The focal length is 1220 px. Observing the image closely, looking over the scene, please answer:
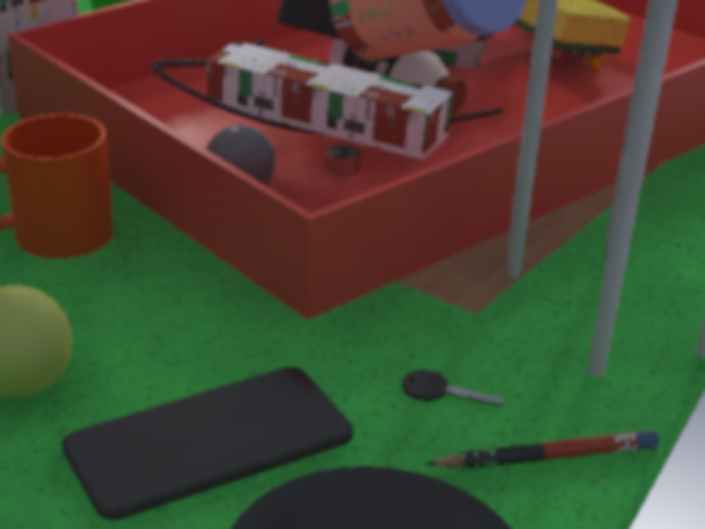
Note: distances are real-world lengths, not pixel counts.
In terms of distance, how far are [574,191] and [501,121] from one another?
0.141 meters

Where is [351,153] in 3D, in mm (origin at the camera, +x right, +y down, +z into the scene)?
(-1, -87, 977)

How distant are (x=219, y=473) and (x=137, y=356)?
13.3 centimetres

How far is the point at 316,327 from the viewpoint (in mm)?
791

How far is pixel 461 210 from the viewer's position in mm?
858

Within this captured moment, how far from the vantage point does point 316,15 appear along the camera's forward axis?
41.23 inches

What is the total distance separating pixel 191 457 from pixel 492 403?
18.3 centimetres

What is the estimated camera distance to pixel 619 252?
712 millimetres

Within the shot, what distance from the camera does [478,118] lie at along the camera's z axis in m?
1.060

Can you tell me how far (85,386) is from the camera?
2.391ft

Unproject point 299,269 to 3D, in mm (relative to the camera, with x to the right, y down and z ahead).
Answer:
(-34, 3, 786)

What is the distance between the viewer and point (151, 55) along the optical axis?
1114 millimetres

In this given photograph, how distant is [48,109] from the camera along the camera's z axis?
39.32 inches

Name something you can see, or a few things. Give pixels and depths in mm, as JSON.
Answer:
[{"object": "key", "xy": [438, 389], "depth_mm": 735}, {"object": "ball", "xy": [15, 342], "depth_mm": 676}, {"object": "phone", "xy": [203, 440], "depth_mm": 678}]
